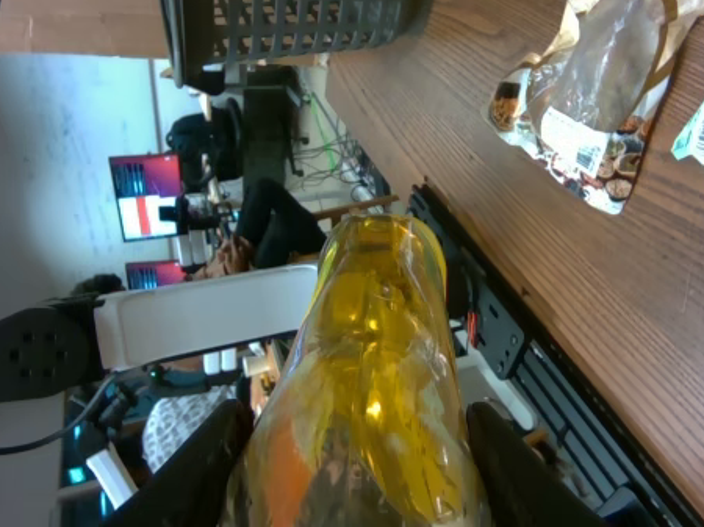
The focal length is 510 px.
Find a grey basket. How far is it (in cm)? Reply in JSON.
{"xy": [246, 11], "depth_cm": 48.3}
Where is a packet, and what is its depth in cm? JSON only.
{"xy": [573, 103], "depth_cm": 33.8}
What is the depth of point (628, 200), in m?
0.359
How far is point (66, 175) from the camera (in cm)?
374.5
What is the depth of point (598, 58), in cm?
31.0
